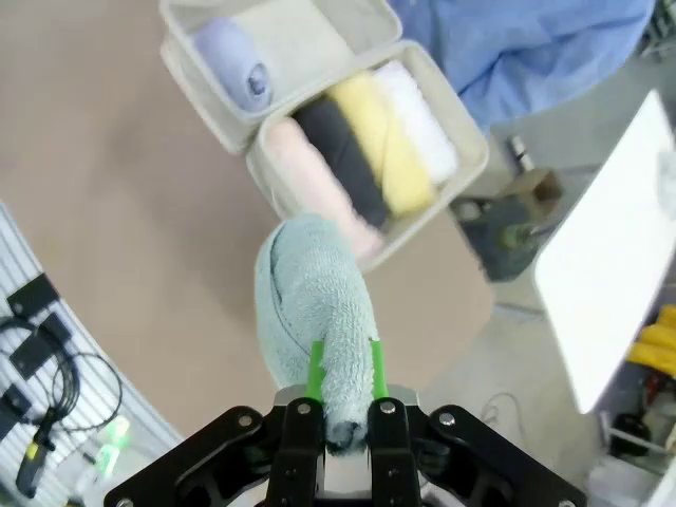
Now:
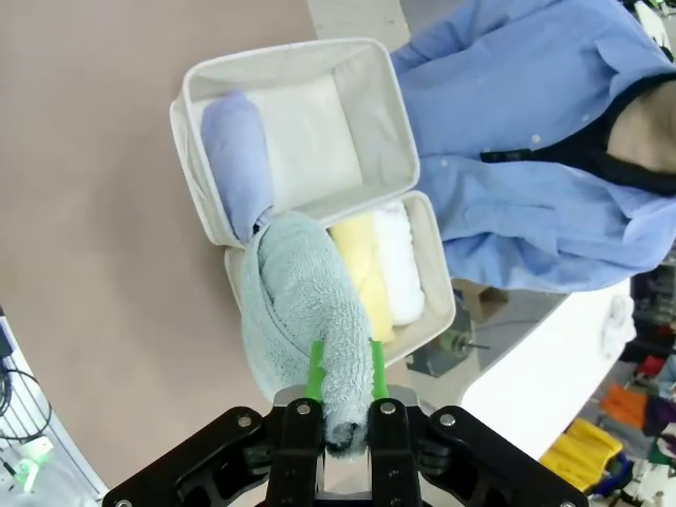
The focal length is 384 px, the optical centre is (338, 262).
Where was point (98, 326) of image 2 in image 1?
[141, 262]
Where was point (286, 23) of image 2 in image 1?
out of view
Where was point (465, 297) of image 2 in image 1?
[518, 197]
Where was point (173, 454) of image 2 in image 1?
on the gripper
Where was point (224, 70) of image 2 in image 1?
out of view
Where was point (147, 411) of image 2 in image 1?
[208, 339]
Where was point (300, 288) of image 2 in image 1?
moved
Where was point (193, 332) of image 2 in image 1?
[235, 242]
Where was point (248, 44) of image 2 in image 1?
out of view
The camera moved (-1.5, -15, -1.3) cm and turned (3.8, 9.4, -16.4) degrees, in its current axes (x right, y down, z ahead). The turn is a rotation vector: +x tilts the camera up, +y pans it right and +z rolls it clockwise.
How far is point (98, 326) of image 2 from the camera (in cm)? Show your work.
Match in image 1: (141, 262)
Lens distortion: too large to triangulate
Depth ≈ 46.0 cm
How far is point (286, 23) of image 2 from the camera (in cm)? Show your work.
Match in image 1: out of view, so can't triangulate
Depth ≈ 53.2 cm
